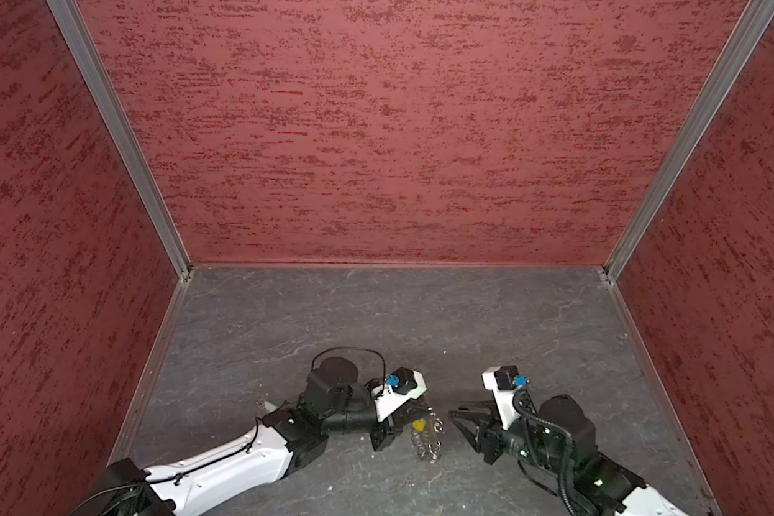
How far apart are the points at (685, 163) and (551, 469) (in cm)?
78.7
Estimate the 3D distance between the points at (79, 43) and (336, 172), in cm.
52.6
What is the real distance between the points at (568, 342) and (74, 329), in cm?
105.2
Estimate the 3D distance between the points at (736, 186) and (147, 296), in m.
1.291
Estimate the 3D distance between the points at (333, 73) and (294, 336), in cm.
57.7
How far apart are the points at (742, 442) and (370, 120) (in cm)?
94.9
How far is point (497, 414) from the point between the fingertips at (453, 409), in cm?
10.3
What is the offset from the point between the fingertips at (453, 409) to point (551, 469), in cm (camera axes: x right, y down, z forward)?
11.9, 5.8, -12.8
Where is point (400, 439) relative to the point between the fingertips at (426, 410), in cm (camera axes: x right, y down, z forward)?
-3.6, 9.5, 15.6
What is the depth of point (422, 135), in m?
0.968
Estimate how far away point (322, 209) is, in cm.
112.3
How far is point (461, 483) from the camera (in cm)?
86.9
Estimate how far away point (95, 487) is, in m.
0.445
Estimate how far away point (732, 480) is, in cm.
85.5
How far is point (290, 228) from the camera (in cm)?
117.5
